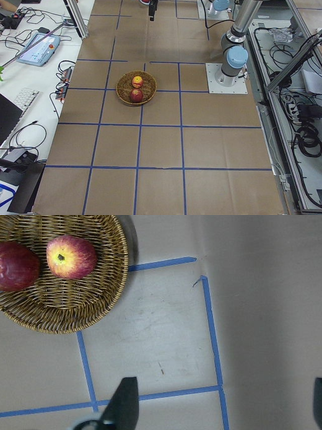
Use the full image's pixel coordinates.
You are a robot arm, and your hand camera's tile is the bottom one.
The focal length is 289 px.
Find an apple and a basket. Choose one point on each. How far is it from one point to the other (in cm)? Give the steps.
Apple: at (71, 257), depth ≈ 43.8 cm
Basket: at (113, 287), depth ≈ 48.0 cm
Offset in the image plane ≈ 6.9 cm
Depth offset = 48.0 − 43.8 = 4.2 cm
Straight-line distance = √(offset in the image plane² + depth offset²) = √(6.9² + 4.2²) = 8.1 cm
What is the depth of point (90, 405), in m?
0.540
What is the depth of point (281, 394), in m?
0.526
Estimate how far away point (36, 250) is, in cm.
49.0
